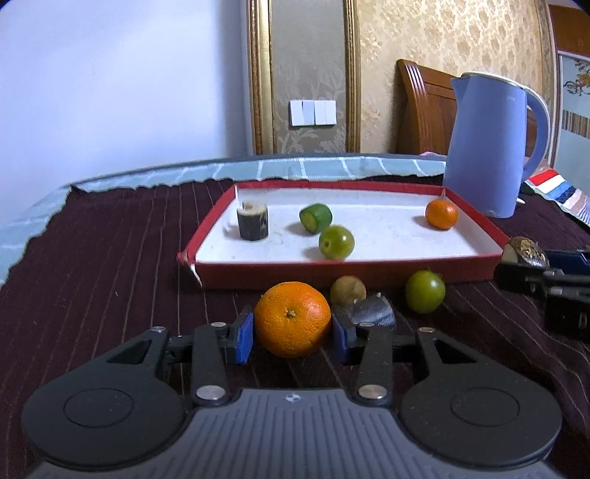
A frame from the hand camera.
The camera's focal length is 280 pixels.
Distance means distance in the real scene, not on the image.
point-to-point distance the spot at pixel x=174, y=108–the spot at pixel x=362, y=282 = 896 millimetres.
which farther the spot at pixel x=232, y=37 vs the spot at pixel x=362, y=282 = The spot at pixel x=232, y=37.
distance camera to the spot at pixel x=476, y=48 = 1016 millimetres.
depth reading for the spot at pixel x=166, y=123 = 820 millimetres.
camera-to-spot at pixel x=224, y=208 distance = 327 millimetres.
